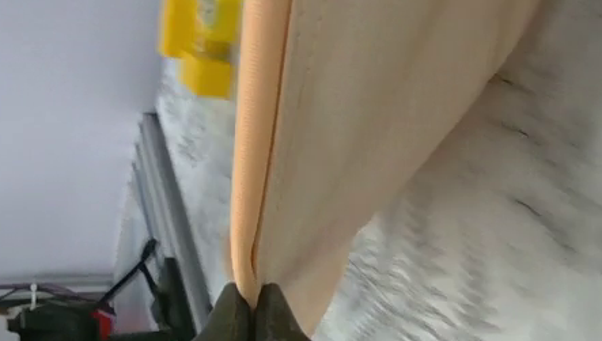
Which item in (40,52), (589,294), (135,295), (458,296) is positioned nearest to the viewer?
(589,294)

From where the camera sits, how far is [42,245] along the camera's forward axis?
0.742 meters

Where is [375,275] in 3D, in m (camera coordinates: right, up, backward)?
(0.032, -0.045, -0.252)

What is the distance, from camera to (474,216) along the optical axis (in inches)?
7.97

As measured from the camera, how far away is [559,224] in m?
0.173

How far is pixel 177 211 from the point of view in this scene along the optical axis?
0.529 meters

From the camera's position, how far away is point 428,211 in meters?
0.224

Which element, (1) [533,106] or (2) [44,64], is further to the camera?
(2) [44,64]

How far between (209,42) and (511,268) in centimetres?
28.8

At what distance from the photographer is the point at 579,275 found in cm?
16.6

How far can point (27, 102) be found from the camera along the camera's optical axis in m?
0.616

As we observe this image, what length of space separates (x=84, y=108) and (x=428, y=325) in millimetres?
526

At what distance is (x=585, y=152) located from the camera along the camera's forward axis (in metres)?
0.168

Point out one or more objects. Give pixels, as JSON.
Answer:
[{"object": "napkin", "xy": [382, 52]}]

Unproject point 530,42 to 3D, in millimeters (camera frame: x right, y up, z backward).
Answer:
(69, 38, -187)

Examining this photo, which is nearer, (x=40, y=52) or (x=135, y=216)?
(x=40, y=52)

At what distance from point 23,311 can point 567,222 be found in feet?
1.210
